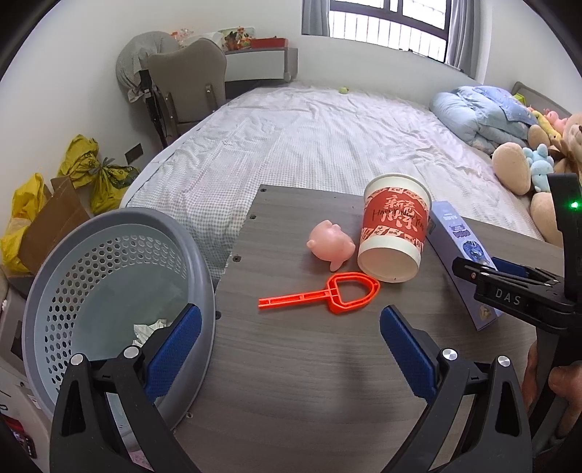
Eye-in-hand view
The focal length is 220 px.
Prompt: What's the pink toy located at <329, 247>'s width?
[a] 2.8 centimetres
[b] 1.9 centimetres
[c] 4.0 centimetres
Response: [c]

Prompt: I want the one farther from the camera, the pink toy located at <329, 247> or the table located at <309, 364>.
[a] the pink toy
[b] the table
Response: [a]

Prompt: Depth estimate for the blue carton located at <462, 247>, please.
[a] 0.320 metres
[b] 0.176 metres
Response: [b]

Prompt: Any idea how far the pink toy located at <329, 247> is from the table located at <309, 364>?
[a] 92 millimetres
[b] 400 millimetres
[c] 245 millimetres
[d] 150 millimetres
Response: [a]

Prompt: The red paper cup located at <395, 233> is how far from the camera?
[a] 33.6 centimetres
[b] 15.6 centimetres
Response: [b]

